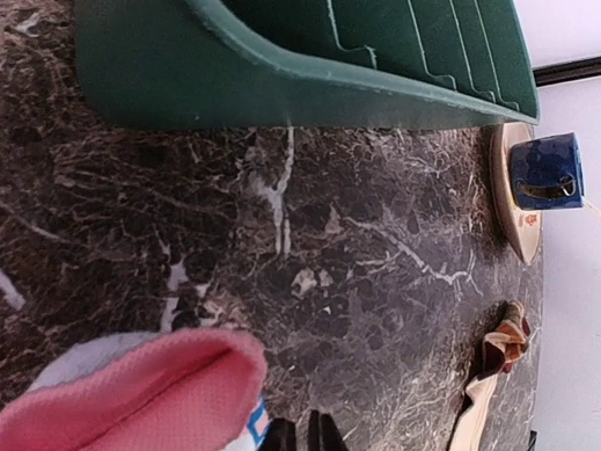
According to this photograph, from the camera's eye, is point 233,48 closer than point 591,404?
Yes

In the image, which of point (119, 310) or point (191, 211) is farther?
point (191, 211)

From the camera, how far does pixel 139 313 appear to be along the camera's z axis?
12.9 cm

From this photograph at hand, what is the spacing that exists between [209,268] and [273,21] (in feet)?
0.31

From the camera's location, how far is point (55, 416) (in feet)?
0.21

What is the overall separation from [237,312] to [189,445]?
82mm

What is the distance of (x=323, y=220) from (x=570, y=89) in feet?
2.51

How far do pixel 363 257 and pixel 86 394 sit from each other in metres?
0.17

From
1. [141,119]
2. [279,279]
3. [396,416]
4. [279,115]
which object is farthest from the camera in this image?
[396,416]

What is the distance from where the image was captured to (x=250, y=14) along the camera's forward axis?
122mm

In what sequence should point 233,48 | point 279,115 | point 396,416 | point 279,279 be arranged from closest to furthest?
point 233,48 → point 279,115 → point 279,279 → point 396,416

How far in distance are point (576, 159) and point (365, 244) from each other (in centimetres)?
31.1

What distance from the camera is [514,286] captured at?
461mm

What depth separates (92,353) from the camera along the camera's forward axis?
11.1cm

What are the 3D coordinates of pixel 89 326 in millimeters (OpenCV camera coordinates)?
(-69, 33, 115)

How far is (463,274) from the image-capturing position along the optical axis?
0.33 meters

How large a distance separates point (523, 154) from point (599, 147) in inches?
15.10

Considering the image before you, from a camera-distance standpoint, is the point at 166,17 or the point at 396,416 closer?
the point at 166,17

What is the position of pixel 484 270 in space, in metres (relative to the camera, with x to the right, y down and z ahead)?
(0.185, 0.046, 0.370)

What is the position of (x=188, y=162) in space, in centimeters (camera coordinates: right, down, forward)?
(-4.3, -2.4, 14.6)

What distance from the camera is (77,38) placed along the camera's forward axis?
0.345 feet

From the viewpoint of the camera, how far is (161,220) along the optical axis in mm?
138

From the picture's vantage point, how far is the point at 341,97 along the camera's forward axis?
0.345 ft
